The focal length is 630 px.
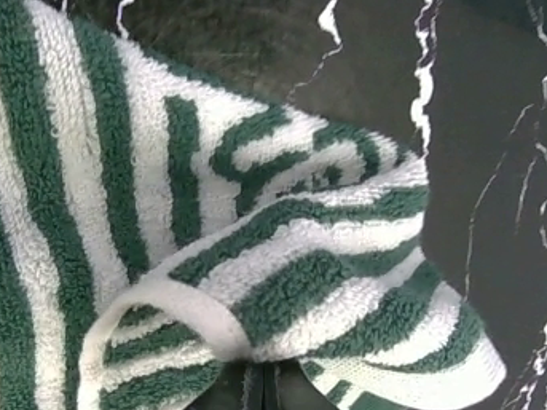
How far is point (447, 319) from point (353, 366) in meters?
0.026

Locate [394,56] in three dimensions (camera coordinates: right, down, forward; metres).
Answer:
(0.036, -0.044, 0.191)

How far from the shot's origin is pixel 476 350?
5.98 inches

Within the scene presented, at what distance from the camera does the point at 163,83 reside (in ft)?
0.474

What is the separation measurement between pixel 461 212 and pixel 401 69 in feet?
0.195

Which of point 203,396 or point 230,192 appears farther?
point 230,192

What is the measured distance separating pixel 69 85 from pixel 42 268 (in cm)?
4.1

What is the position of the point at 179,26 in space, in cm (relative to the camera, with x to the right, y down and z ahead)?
(-2.3, -4.4, 15.9)

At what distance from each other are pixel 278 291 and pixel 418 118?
0.099 meters

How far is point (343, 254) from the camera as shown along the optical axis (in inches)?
5.81

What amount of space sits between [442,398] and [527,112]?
0.118 meters

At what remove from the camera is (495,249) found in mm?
236

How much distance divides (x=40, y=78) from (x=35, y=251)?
0.038 meters

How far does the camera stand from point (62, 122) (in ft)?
0.448

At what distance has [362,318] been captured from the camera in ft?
0.429

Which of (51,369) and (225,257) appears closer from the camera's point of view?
(225,257)

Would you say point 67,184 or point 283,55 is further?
point 283,55

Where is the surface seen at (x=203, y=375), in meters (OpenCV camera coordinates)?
(-0.017, 0.043, 0.152)

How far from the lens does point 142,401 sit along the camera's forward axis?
6.01 inches

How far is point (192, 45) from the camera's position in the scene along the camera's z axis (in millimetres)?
162

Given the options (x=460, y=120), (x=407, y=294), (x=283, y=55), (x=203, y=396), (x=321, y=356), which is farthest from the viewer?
(x=460, y=120)

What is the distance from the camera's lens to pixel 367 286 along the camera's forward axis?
0.136 m

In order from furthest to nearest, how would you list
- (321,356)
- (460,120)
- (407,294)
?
(460,120) > (407,294) > (321,356)
